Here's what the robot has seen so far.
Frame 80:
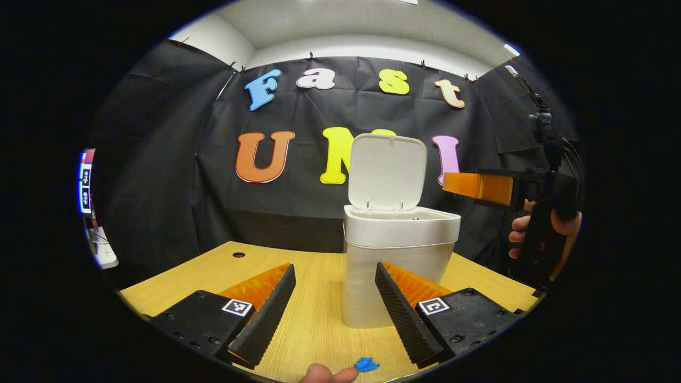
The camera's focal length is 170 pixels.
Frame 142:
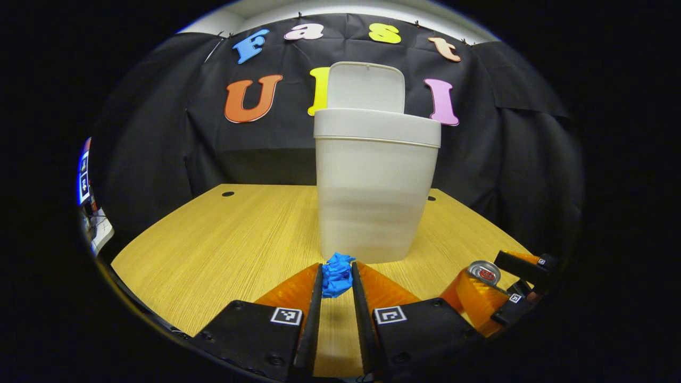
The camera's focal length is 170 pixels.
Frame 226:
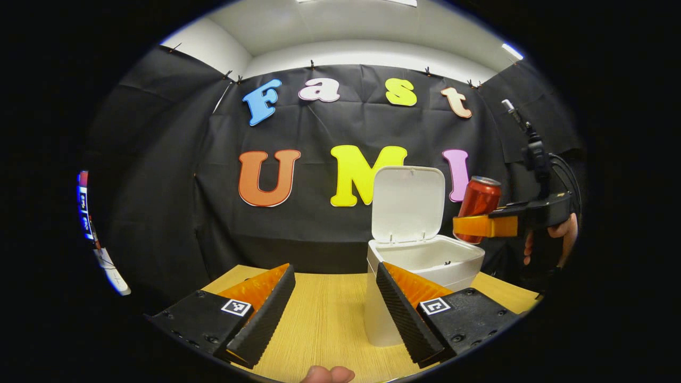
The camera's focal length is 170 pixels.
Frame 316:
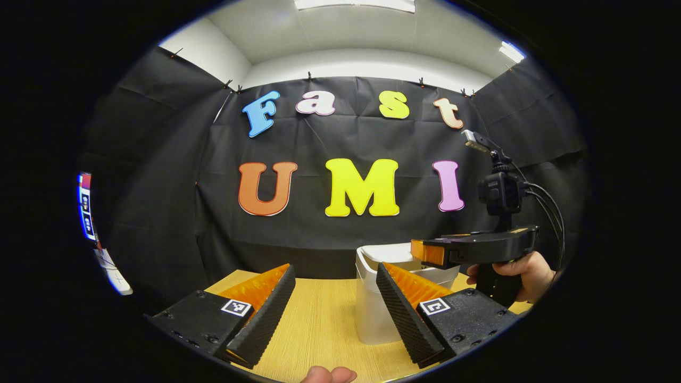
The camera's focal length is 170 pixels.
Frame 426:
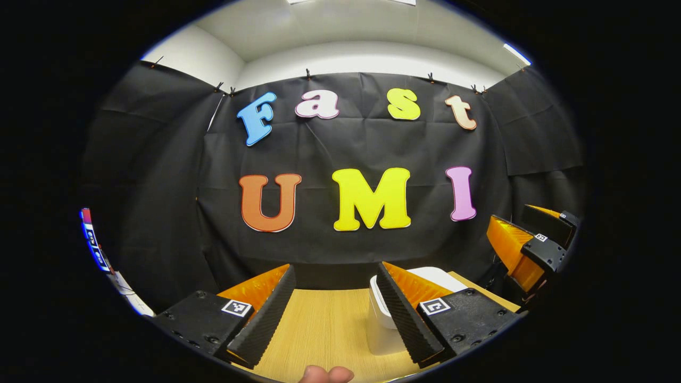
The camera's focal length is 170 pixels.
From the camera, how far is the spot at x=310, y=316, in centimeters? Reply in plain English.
Depth: 45.5 cm.

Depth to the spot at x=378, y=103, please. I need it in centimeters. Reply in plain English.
It's 68.3 cm away.

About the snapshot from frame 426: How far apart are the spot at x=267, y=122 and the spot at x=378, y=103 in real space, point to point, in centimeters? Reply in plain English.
That's roughly 53.5 cm.

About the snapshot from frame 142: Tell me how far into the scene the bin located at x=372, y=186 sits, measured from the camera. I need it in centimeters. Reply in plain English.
22.3 cm or so.

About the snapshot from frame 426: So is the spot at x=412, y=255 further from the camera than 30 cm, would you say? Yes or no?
Yes.

